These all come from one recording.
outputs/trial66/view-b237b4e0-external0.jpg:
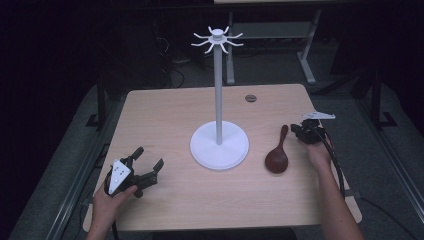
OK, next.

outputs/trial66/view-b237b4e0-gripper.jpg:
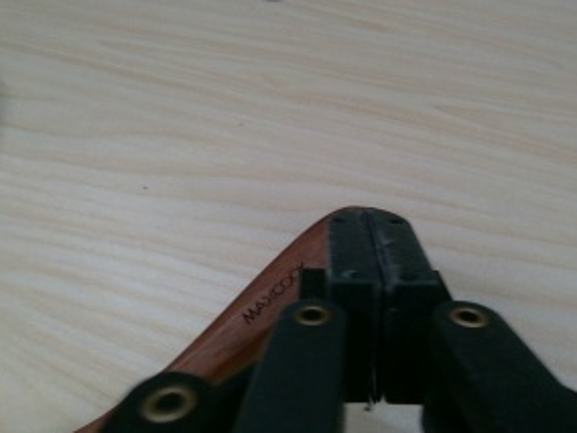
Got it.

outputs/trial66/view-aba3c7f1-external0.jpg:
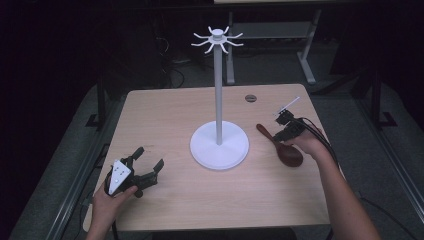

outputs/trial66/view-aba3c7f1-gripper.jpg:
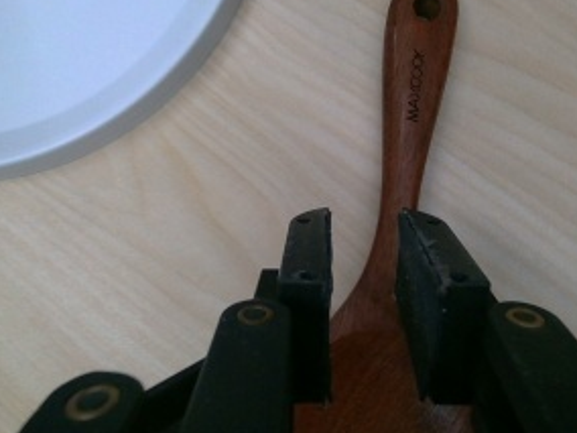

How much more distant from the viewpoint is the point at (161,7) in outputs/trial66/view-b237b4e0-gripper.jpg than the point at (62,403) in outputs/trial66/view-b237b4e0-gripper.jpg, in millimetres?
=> 128
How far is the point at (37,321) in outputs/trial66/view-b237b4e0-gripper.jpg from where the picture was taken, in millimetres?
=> 149
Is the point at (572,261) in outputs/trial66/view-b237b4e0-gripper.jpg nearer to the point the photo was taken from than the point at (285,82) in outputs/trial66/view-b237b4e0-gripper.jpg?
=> yes
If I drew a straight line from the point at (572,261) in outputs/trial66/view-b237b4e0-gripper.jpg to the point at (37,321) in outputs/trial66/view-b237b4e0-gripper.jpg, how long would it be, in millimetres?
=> 180
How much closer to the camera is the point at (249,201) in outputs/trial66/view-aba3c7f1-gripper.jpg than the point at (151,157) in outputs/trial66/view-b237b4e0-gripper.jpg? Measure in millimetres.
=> 32
